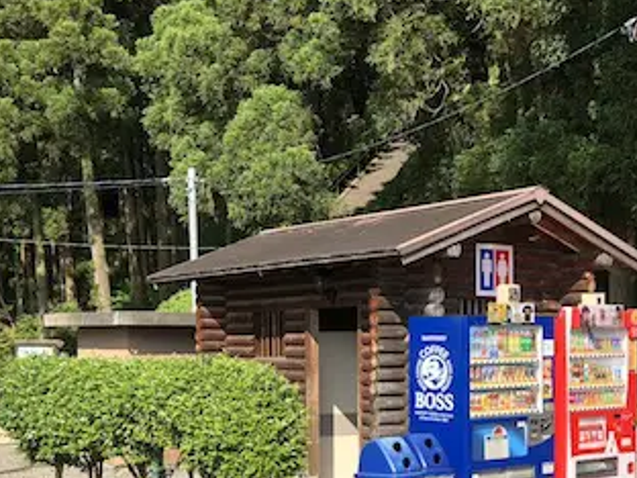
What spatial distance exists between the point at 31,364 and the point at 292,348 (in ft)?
9.89

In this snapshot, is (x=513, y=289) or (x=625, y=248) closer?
(x=513, y=289)

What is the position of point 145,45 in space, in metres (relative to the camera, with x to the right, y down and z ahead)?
(-4.05, -4.52, 22.90)

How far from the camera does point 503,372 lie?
30.2ft

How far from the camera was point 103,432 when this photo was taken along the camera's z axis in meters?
9.57

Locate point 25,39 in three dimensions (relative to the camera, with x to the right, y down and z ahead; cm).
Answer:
(-790, -538, 2605)

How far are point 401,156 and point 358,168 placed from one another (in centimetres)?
423

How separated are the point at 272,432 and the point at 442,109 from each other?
11.1 metres

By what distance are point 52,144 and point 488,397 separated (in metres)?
20.0

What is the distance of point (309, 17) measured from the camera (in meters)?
18.5

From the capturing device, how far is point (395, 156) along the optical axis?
24.2 m

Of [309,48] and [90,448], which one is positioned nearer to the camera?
[90,448]

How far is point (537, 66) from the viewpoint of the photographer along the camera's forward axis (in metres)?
15.8

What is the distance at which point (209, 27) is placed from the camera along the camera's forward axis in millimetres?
20414

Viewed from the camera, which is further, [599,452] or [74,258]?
[74,258]

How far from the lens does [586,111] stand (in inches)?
625

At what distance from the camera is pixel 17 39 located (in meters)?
26.2

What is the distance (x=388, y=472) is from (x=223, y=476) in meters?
1.38

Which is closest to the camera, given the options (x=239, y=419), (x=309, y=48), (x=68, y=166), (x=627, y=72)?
(x=239, y=419)

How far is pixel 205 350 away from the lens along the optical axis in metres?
12.7

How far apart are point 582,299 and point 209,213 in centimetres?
1235

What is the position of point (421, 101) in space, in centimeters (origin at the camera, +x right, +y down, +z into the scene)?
(174, -235, 1713)

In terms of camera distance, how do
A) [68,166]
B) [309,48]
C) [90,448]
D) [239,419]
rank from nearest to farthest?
[239,419] < [90,448] < [309,48] < [68,166]
